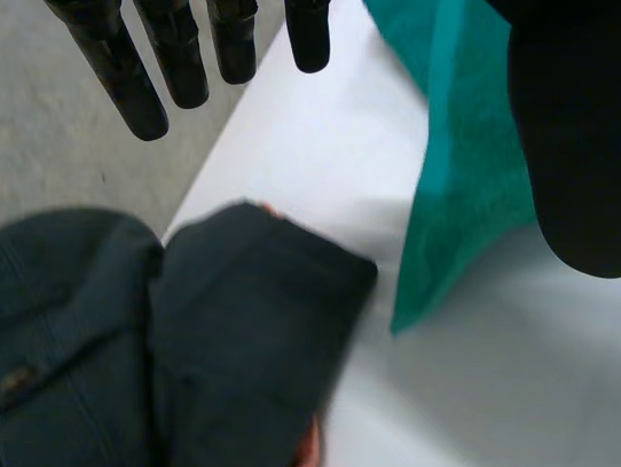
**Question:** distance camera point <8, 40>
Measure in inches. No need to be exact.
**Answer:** 19 in

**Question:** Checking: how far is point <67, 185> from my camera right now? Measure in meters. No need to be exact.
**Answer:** 0.54 m

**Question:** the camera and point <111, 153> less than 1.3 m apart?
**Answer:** yes

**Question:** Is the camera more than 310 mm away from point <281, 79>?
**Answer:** yes

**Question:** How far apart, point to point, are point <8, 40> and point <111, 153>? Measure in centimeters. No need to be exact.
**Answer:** 16 cm

